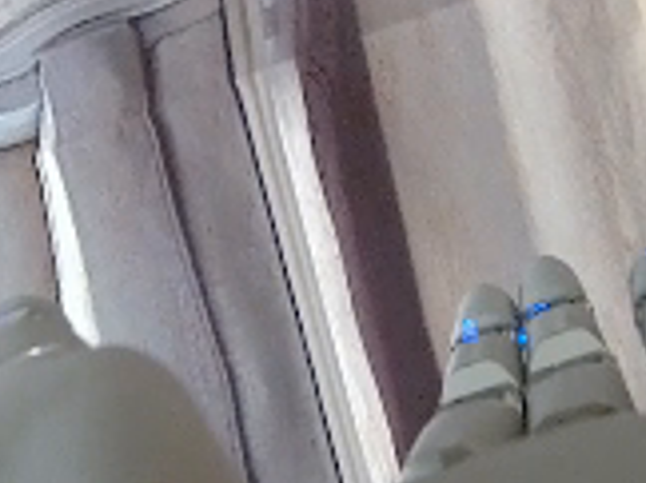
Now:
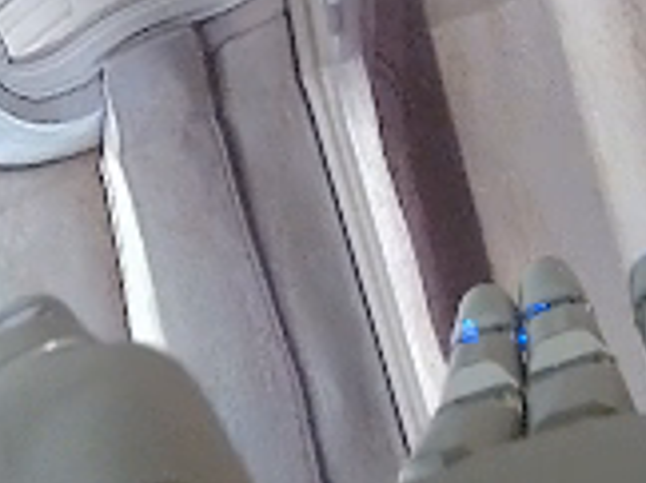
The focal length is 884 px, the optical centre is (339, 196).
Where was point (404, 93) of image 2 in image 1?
[335, 98]
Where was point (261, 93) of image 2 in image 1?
[194, 92]
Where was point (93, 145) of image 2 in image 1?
[30, 137]
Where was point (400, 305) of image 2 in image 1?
[326, 304]
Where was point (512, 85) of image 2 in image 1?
[440, 94]
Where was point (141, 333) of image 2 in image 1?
[75, 326]
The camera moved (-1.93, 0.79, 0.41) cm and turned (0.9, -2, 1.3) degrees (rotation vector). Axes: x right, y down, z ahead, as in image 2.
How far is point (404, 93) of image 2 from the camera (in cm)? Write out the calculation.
Match in image 1: (335, 98)
Lens distortion: small, but non-square pixels can throw off triangulation
Estimated depth ≈ 42.2 cm
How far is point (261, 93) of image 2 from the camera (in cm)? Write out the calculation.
Match in image 1: (194, 92)
Lens distortion: small, but non-square pixels can throw off triangulation
Estimated depth ≈ 45.4 cm
